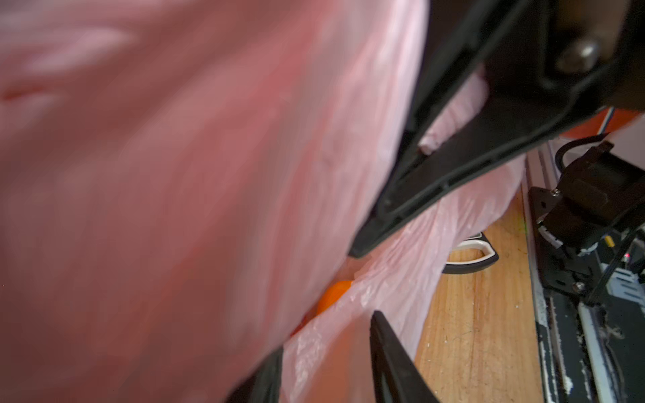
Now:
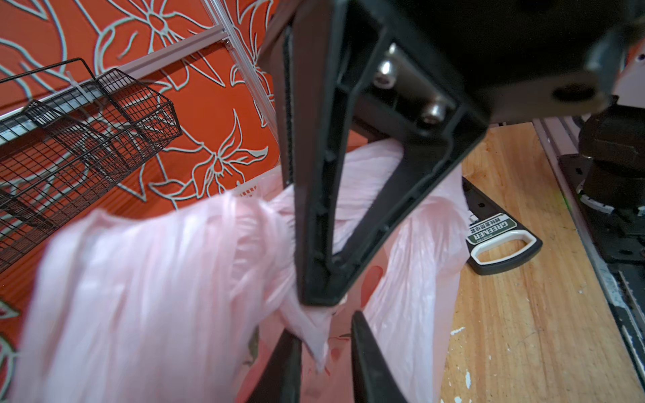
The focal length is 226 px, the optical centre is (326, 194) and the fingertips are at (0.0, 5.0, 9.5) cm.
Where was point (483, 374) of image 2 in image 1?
[419, 357]
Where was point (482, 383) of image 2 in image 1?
[417, 365]
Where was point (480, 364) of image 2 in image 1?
[419, 348]
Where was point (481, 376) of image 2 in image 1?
[417, 359]
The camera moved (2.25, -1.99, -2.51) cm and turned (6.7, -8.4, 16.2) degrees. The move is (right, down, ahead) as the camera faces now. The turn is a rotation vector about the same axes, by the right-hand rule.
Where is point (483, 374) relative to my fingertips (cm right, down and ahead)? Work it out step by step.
Match in image 1: (419, 357)
Lens distortion: small, but non-square pixels can throw off triangulation
Depth by eye ≈ 24.9 cm
Right of the camera ≈ 17.3 cm
Down from the camera ≈ 18.6 cm
Offset = (right, down, depth) - fingertips = (17.3, 18.6, 24.9) - (0.0, 5.0, 9.5) = (17.3, 13.6, 15.4) cm
Would the fingertips close on that exact spot? no
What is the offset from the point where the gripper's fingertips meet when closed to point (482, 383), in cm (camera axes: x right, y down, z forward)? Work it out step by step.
Match in image 1: (417, 365)
Lens distortion: small, but non-square pixels can throw off triangulation
Depth by eye ≈ 24.5 cm
Right of the camera ≈ 16.9 cm
Down from the camera ≈ 19.2 cm
Offset = (right, down, depth) - fingertips = (16.9, 19.2, 24.5) - (0.0, 5.0, 9.5) = (16.9, 14.2, 15.0) cm
Would the fingertips close on that exact spot? no
